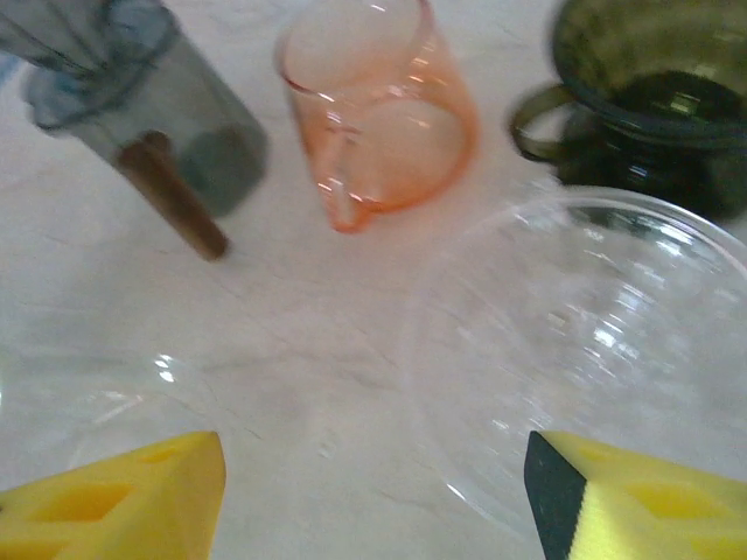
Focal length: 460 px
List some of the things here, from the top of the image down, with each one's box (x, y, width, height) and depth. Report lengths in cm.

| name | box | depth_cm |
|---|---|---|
| orange glass cup | [277, 0, 202, 232] | 30.1 |
| dark green glass cup | [509, 0, 238, 218] | 21.0 |
| brown wooden stick | [117, 132, 112, 128] | 21.4 |
| clear glass bowl | [403, 189, 344, 370] | 20.7 |
| clear glass bowl | [0, 348, 221, 141] | 27.8 |

